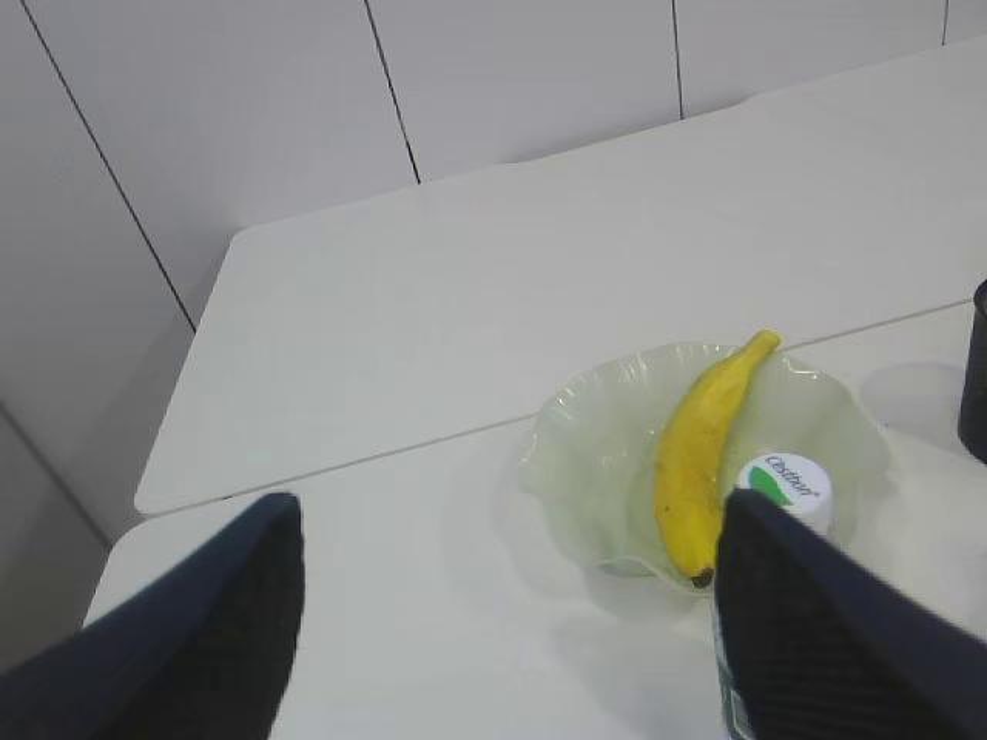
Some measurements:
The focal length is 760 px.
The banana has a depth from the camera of 48.6 cm.
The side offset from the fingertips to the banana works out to 12.4 cm to the right.
